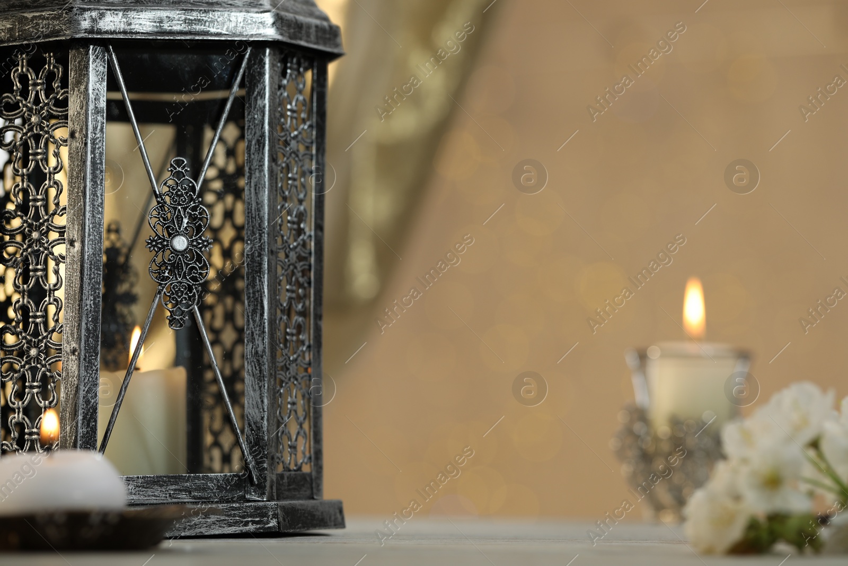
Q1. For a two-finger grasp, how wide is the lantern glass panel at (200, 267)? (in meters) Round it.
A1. 0.06m.

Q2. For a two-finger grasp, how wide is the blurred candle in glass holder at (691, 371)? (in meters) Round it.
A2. 0.05m.

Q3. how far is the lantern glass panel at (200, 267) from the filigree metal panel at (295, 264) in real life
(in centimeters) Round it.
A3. 4cm.

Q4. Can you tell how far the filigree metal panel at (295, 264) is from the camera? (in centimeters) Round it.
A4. 58cm.

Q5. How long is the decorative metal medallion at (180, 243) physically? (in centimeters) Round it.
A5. 7cm.

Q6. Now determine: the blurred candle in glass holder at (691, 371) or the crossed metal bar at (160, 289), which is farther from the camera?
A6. The blurred candle in glass holder.

